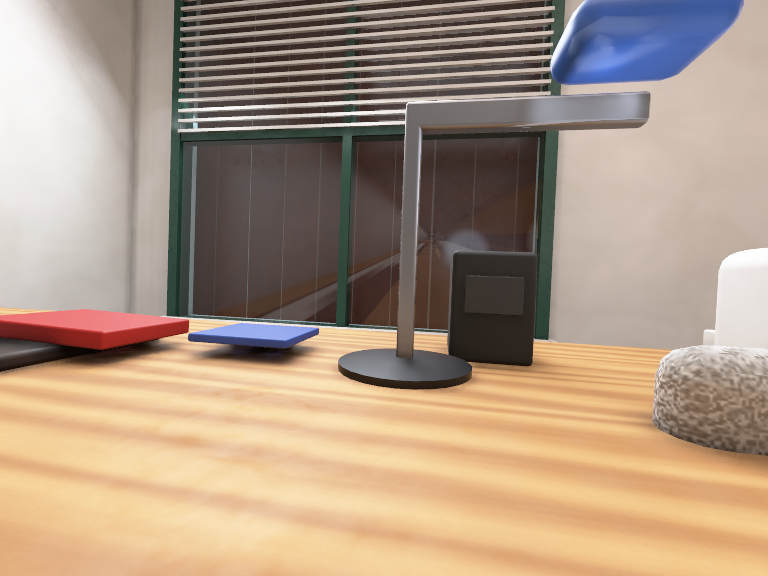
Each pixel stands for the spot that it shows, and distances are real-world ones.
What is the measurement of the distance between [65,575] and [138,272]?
7.486 feet

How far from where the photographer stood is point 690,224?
1538 mm

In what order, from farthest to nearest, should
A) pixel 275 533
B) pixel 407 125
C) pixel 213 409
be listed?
pixel 407 125
pixel 213 409
pixel 275 533

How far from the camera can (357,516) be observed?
18.3 cm

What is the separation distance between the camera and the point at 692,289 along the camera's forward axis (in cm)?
154.0

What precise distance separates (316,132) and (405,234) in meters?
1.524

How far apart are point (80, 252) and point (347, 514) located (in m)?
2.181

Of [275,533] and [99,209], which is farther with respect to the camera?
[99,209]

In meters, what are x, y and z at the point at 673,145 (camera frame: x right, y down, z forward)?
(1.307, -0.643, 1.544)

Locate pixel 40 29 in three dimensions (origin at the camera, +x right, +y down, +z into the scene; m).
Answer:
(-1.525, -1.148, 1.518)

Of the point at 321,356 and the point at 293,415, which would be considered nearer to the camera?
the point at 293,415

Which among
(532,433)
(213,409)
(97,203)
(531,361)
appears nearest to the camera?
(532,433)

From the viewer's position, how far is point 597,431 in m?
0.304

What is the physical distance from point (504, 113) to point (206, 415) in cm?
49.7

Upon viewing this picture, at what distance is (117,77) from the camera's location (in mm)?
1881

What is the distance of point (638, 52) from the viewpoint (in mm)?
422

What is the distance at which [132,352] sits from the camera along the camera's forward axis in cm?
53.1

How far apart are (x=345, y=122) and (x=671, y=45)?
154.1 centimetres

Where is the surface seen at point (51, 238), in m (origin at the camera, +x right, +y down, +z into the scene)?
(-1.552, -0.231, 1.595)

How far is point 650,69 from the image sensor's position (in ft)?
1.487

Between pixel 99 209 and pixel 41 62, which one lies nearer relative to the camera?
pixel 41 62

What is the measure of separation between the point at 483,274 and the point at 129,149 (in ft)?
7.541

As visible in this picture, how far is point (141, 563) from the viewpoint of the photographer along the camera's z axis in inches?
5.84
